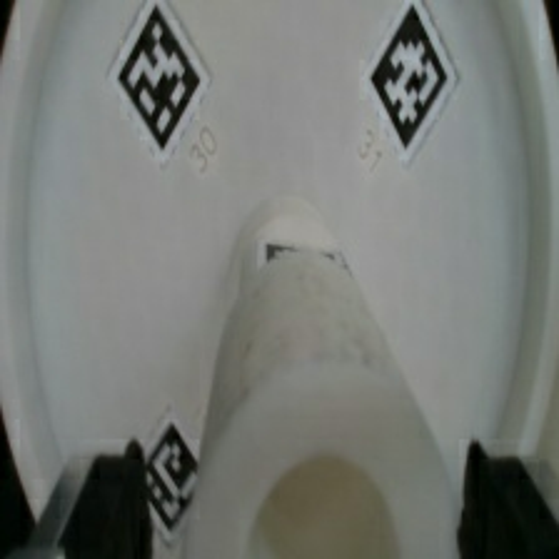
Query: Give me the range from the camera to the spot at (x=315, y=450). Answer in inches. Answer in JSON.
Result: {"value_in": 2.3}
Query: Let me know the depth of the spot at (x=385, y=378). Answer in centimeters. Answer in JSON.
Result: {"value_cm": 5.8}
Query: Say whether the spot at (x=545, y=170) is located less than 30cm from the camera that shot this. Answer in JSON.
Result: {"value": true}
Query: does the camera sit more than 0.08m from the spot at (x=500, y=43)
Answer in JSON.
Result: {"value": true}
